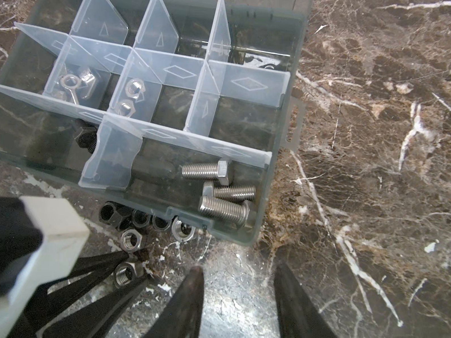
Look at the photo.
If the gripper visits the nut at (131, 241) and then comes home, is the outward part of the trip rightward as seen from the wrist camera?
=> No.
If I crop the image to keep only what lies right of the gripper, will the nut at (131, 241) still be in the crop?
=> No.
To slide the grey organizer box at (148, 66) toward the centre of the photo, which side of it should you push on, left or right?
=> Left.
